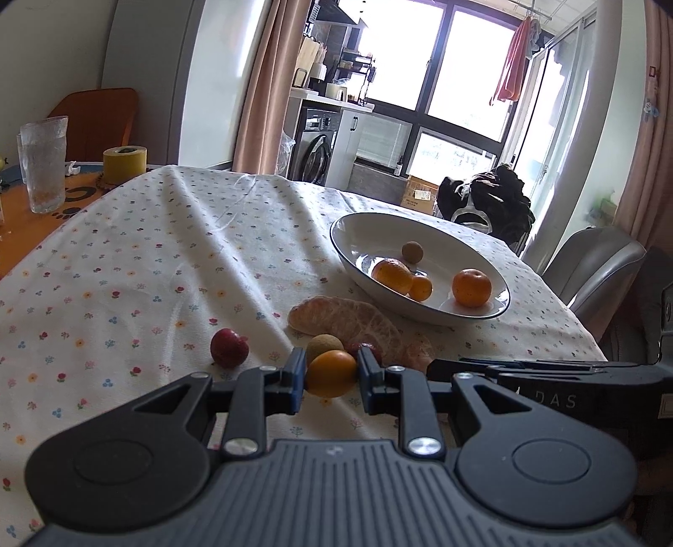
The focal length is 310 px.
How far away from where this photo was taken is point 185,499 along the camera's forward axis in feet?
0.133

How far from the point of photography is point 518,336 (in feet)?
1.002

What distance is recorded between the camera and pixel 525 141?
1.738 m

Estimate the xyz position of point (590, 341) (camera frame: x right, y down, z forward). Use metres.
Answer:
(0.372, 0.088, 0.332)

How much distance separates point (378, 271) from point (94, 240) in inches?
11.68

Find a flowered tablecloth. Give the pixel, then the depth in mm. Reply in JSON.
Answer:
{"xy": [147, 260], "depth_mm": 258}

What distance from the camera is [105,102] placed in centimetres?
74.5

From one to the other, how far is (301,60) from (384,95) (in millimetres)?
1386

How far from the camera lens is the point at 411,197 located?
2442 mm

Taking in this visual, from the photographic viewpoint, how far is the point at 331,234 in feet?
1.005

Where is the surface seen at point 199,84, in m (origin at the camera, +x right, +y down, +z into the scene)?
(-0.429, -0.630, 0.794)

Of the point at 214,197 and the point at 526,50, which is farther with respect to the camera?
the point at 526,50

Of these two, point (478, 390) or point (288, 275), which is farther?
point (288, 275)

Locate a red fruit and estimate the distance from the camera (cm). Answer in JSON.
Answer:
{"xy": [229, 348], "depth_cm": 18.4}

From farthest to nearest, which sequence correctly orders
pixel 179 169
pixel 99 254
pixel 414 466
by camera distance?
pixel 179 169 > pixel 99 254 > pixel 414 466

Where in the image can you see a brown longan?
(324, 346)

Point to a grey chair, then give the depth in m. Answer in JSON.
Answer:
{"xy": [589, 265], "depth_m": 0.914}

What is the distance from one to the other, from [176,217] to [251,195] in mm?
143

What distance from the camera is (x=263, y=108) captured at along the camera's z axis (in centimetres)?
110.6

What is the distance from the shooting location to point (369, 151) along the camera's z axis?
2.799 meters

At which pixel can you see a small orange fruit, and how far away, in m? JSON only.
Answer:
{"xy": [329, 373], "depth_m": 0.126}

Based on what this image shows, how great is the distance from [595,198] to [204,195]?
4.919ft
